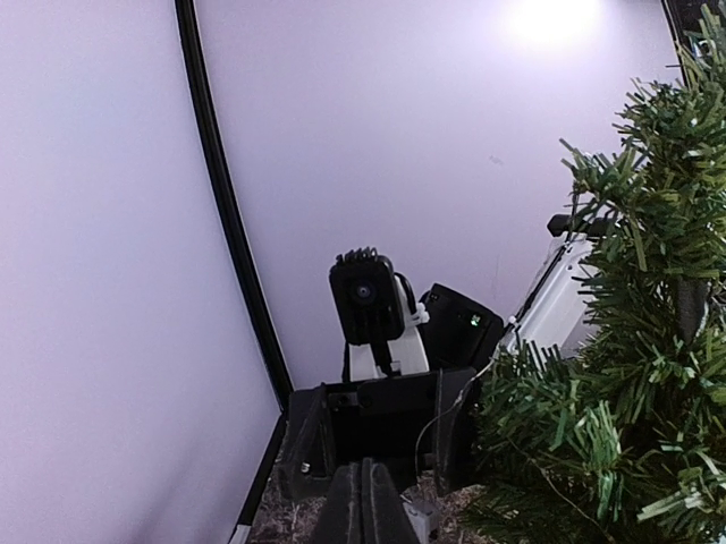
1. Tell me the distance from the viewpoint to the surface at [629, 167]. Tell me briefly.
I'd say 9.0 centimeters.
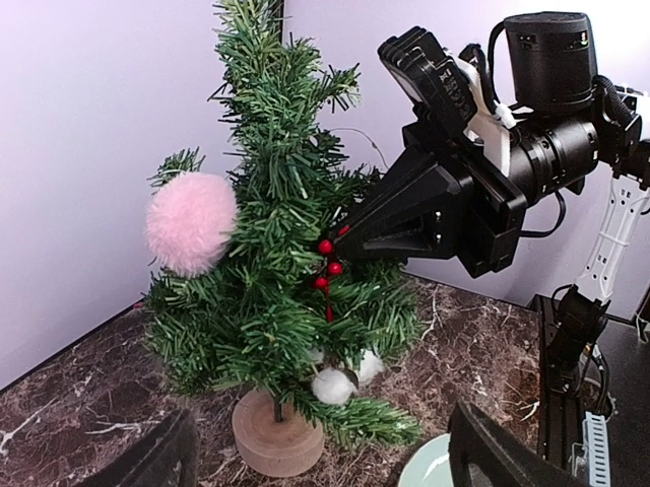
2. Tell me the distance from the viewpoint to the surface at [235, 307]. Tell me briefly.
I'd say 19.3 centimeters.
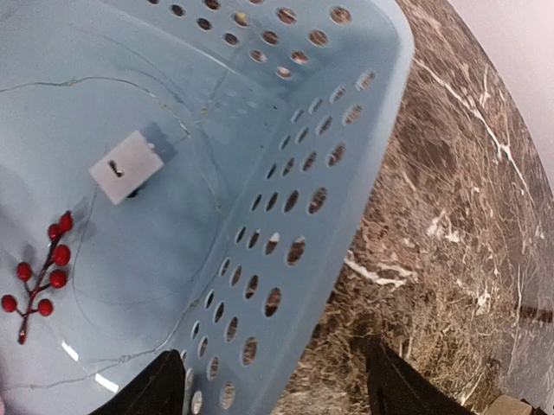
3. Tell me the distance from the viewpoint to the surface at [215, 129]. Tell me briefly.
I'd say 13.9 centimeters.
